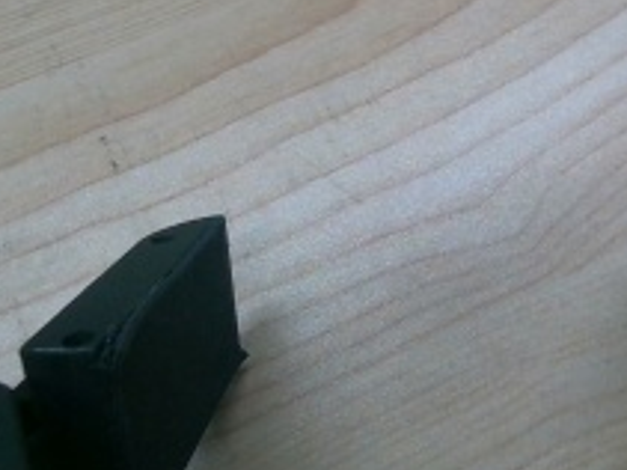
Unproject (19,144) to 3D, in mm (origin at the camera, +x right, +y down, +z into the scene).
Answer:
(-54, -17, 132)

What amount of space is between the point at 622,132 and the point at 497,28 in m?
0.04

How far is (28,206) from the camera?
12.5 cm

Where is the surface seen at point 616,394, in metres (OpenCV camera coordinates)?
(0.047, 0.025, 0.094)

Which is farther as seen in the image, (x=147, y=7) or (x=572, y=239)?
(x=147, y=7)

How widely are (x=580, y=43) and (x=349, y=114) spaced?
5.0cm

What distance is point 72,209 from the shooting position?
124mm

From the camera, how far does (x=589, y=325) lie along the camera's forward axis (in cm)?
9.9

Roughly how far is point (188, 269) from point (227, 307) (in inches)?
0.46

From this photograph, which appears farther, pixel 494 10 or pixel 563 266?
pixel 494 10

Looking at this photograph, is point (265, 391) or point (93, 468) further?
point (265, 391)

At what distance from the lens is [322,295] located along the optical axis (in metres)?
0.11

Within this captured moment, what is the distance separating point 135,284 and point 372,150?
59mm

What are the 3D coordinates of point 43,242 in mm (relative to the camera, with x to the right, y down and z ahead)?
(-46, 1, 121)

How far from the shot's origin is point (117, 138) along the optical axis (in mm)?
130

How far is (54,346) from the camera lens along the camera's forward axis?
0.07 metres

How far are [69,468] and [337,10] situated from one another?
0.10 m

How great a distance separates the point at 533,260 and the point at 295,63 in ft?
0.20

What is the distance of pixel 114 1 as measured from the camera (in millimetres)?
148

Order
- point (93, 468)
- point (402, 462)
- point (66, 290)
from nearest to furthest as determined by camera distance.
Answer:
point (93, 468) → point (402, 462) → point (66, 290)

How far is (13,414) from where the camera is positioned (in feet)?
0.21

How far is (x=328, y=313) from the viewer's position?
10.7 centimetres

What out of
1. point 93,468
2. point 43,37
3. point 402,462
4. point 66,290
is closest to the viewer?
point 93,468
